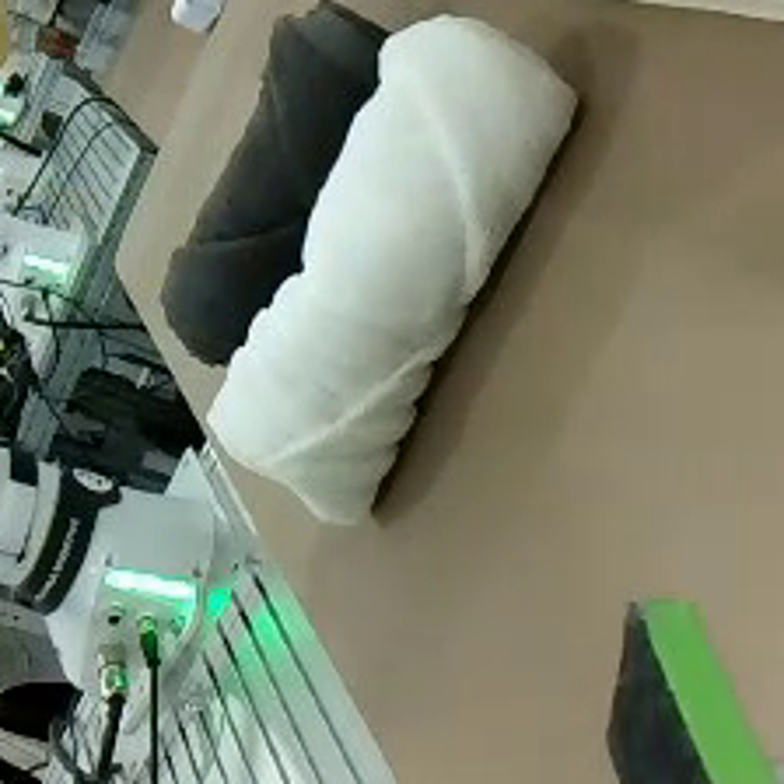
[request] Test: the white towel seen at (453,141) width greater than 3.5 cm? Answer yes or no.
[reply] Yes.
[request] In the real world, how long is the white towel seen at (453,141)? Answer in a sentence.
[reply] That's around 20.4 cm.
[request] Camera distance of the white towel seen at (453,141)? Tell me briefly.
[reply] Approximately 49.3 cm.
